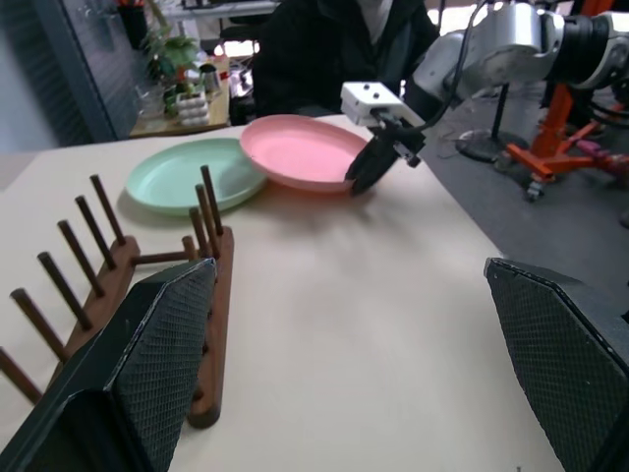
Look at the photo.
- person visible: yes
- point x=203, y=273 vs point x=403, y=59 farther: point x=403, y=59
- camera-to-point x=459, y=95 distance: 410 millimetres
